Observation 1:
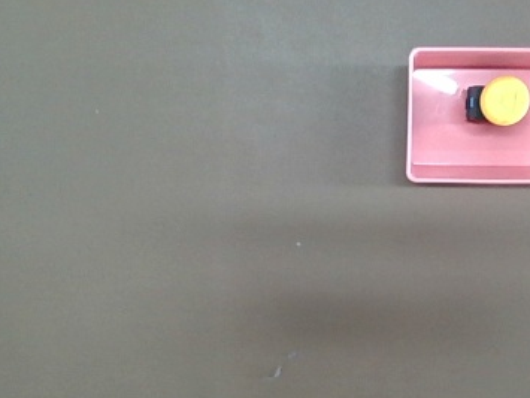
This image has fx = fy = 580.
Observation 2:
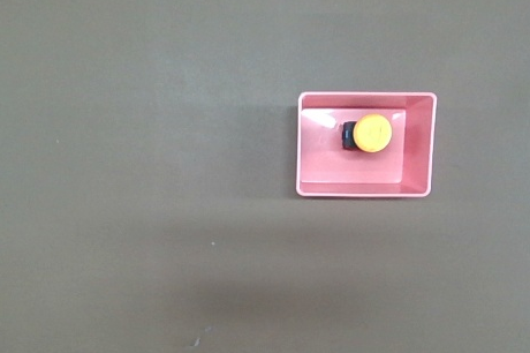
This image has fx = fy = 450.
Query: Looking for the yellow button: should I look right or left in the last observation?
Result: Right.
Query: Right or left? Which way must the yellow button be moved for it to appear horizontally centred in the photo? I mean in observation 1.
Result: Left.
